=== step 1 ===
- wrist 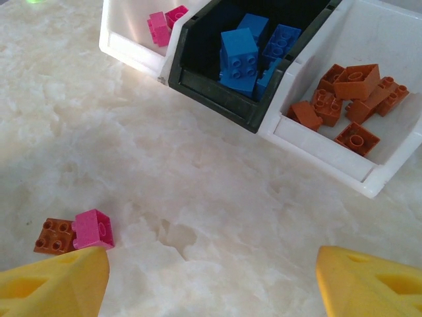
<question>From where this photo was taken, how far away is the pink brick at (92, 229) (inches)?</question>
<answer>8.9</answer>
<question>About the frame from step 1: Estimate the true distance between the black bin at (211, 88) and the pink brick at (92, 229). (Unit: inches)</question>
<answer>7.1</answer>
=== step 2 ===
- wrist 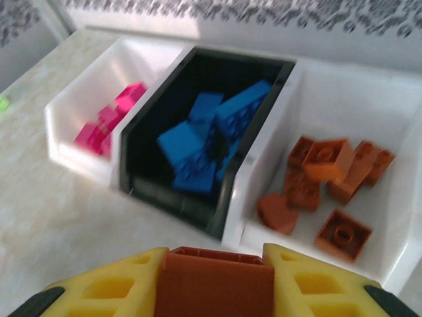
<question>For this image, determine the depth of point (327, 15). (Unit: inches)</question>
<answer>12.9</answer>
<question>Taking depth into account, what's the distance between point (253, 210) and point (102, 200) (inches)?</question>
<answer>7.1</answer>
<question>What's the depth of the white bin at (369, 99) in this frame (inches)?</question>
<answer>9.2</answer>
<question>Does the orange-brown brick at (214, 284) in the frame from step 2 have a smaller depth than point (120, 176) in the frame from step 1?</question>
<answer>Yep</answer>
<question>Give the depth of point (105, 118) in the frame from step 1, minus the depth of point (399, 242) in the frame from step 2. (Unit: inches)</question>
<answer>6.5</answer>
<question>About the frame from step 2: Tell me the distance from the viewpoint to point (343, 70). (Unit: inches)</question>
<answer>9.2</answer>
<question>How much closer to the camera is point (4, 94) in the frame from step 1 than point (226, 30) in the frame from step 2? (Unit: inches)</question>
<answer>2.5</answer>
